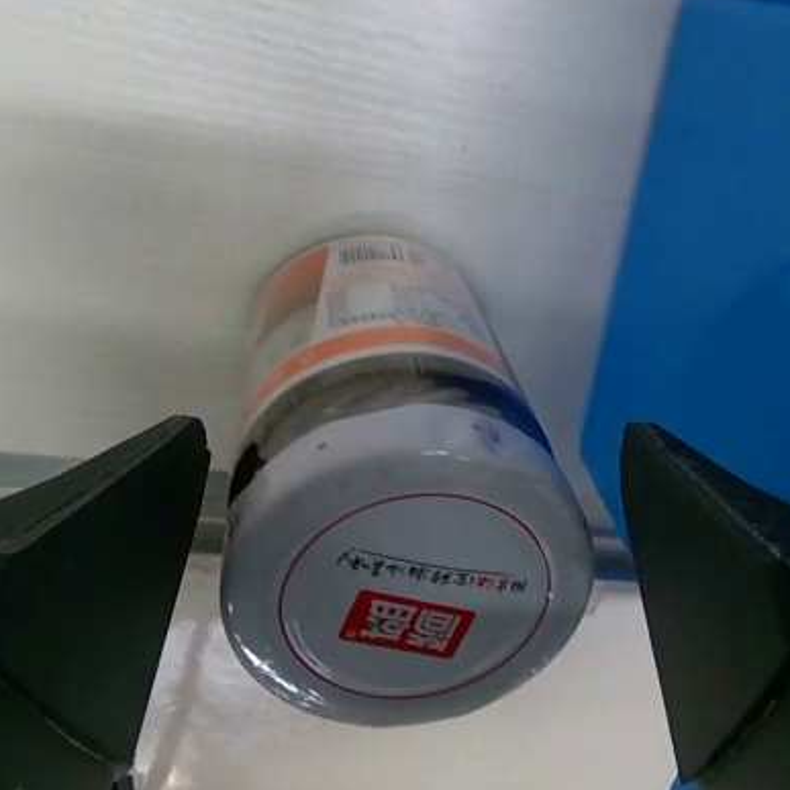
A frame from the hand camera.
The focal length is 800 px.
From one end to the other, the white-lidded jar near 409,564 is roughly 9.4 cm.
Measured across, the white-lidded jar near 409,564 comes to 5.2 cm.
